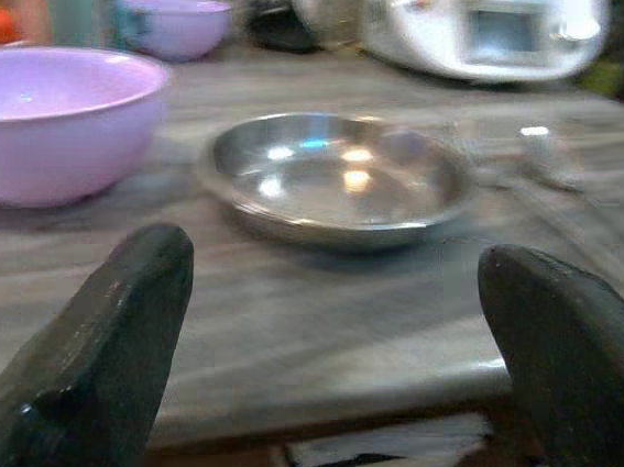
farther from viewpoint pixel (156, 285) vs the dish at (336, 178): The dish at (336, 178).
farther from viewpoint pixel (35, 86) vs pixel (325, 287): Pixel (35, 86).
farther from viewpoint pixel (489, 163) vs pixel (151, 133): Pixel (489, 163).
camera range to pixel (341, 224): 0.20 m.
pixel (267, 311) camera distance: 0.19 m.
